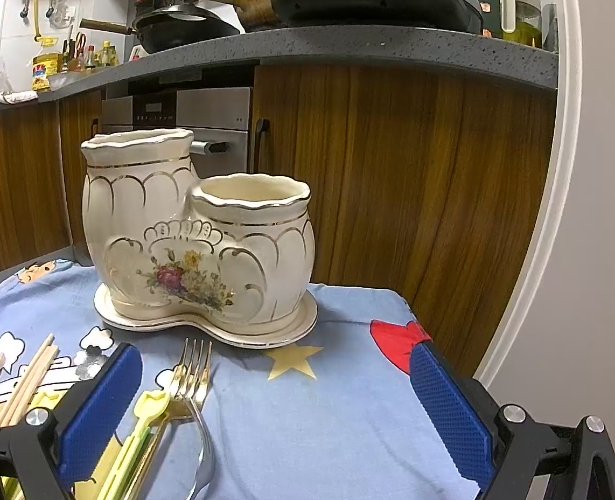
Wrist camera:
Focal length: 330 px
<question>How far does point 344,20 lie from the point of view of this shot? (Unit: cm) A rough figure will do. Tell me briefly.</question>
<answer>Around 35 centimetres.</answer>
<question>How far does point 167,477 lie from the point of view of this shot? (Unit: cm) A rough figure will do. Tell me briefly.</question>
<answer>Around 13 centimetres.</answer>
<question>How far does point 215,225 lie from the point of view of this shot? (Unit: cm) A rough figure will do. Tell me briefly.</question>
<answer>Around 19 centimetres.</answer>
